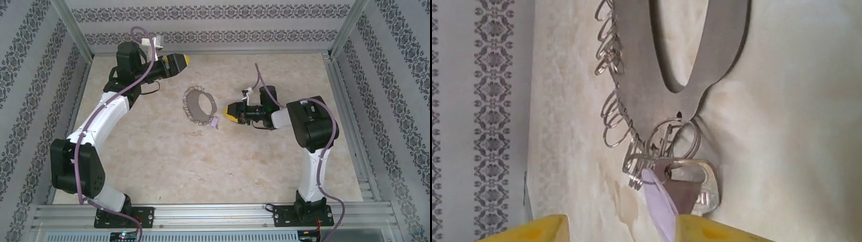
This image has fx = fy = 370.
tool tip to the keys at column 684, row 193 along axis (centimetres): 3.2
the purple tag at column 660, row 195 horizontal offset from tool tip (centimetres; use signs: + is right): +1.4
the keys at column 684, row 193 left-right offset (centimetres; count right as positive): +2.2
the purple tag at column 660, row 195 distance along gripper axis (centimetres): 3.5
